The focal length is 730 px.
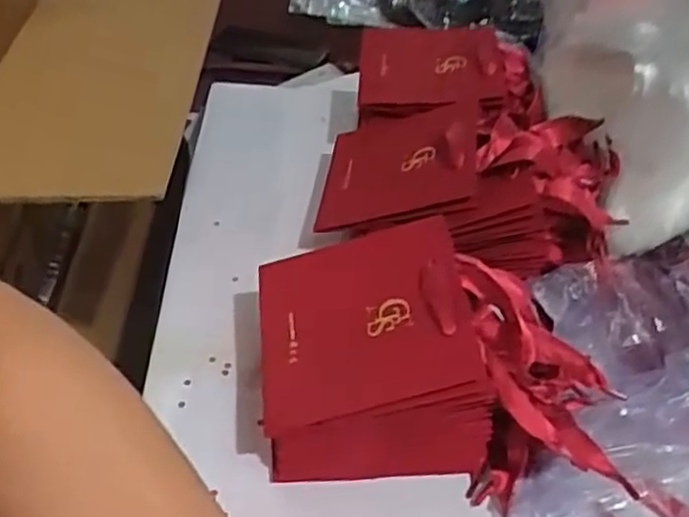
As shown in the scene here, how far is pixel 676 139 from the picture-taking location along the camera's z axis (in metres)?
0.575

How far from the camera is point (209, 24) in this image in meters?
0.778

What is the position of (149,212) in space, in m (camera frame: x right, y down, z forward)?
(-0.242, -0.057, 0.906)

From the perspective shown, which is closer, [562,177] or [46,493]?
[46,493]

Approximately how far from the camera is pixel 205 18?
30.77 inches

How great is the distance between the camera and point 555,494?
469 mm

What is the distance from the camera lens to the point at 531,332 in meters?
0.478

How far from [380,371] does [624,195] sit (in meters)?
0.301

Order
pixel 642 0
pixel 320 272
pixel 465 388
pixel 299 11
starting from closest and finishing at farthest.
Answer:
pixel 465 388
pixel 320 272
pixel 642 0
pixel 299 11

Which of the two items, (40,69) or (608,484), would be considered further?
(40,69)

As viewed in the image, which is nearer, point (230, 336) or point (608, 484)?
point (608, 484)

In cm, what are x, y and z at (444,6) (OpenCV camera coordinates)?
(15.5, -39.0, 112.8)

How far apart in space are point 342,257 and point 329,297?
3.5 centimetres

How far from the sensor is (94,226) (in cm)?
93.7

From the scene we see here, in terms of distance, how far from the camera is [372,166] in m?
0.667

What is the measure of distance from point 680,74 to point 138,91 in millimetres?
637

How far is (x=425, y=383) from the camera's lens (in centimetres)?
43.8

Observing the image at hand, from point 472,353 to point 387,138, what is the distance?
28.9 centimetres

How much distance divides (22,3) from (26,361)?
0.650 m

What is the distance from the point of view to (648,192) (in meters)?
0.613

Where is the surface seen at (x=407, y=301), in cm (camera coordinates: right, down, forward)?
(4.2, 2.9, 48.8)

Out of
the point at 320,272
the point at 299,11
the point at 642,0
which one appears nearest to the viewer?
the point at 320,272

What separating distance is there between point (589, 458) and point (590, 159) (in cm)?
29.0
